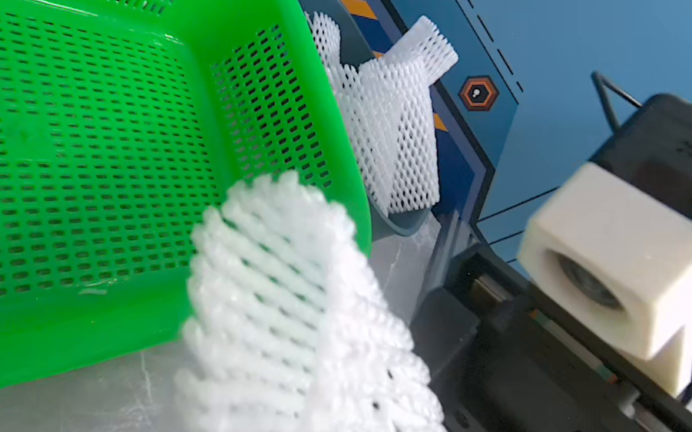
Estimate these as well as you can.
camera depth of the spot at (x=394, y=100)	0.452 metres.
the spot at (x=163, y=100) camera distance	0.378 metres.
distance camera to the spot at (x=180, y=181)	0.363 metres.
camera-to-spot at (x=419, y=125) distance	0.478 metres.
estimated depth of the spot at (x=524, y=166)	0.691 metres.
